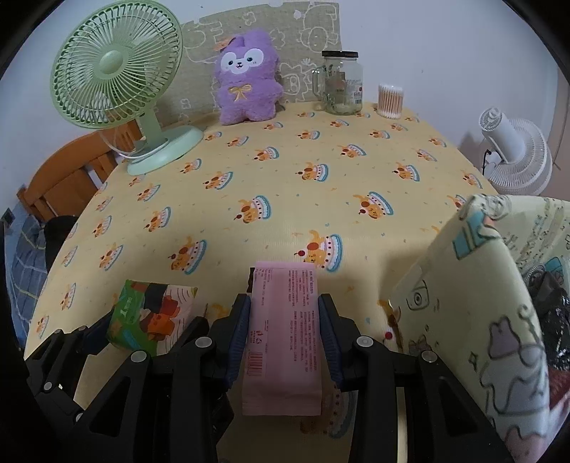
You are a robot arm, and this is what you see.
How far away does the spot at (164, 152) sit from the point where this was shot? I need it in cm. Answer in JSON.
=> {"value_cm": 32.9}
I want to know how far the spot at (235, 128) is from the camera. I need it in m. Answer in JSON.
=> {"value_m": 0.385}
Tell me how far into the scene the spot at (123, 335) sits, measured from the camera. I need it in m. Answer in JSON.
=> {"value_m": 0.109}
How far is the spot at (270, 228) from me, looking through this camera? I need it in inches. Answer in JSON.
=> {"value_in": 7.7}
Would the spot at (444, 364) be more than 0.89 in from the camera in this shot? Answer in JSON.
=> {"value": true}
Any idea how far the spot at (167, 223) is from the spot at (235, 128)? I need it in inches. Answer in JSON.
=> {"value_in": 10.6}
